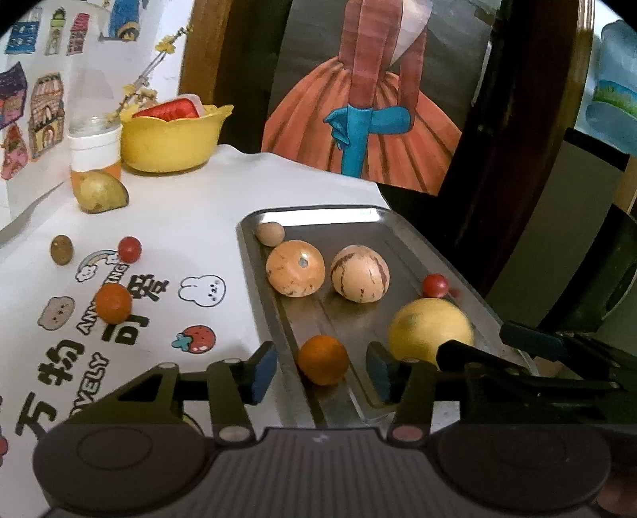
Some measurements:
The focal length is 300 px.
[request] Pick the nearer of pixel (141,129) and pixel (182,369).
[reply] Pretty sure it's pixel (182,369).
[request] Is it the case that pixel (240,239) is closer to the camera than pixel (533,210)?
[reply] Yes.
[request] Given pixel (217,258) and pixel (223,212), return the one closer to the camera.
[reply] Pixel (217,258) is closest.
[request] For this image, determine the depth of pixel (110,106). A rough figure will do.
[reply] Roughly 33 cm from the viewpoint.
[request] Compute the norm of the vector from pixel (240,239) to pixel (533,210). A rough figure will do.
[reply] Approximately 75 cm.
